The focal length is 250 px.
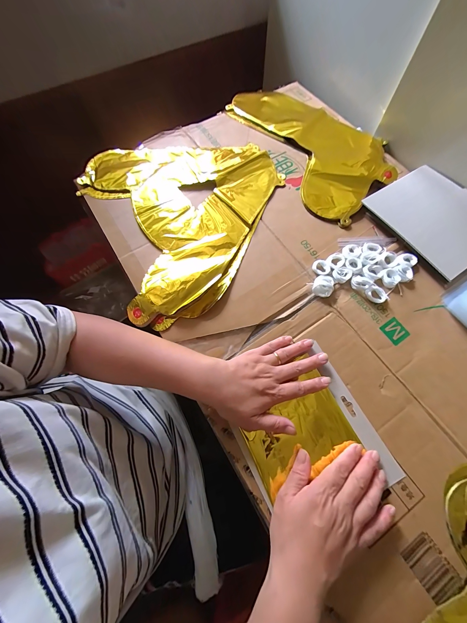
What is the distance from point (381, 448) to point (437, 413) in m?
0.092

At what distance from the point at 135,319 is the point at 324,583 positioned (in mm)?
370

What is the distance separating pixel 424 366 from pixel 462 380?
5.1cm

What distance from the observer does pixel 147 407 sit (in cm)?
44.1

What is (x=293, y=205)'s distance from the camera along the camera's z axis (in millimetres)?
464

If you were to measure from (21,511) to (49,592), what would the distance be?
2.39 inches

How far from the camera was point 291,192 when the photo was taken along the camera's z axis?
479 millimetres

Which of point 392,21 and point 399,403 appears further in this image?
point 392,21

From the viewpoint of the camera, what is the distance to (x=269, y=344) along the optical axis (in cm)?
35.0

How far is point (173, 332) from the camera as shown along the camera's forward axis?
0.373 meters

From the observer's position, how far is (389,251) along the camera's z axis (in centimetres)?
41.8

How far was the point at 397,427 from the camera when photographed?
0.321 metres

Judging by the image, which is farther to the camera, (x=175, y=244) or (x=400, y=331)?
(x=175, y=244)

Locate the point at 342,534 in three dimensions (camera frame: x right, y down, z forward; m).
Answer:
(0.111, 0.227, 0.251)

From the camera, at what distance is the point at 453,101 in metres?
0.451

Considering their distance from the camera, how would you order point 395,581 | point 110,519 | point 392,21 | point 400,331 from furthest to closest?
point 392,21 → point 400,331 → point 395,581 → point 110,519

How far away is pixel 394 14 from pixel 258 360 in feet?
5.226

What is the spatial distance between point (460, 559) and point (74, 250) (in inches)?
44.85

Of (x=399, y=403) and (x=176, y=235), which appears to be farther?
(x=176, y=235)

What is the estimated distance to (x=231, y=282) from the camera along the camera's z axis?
39.7 centimetres

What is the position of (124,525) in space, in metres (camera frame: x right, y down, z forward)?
(-0.114, 0.223, 0.257)

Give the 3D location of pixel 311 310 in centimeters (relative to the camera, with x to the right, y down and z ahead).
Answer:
(12.1, -0.1, 38.2)

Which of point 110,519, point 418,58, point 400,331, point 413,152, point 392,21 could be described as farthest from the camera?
point 392,21
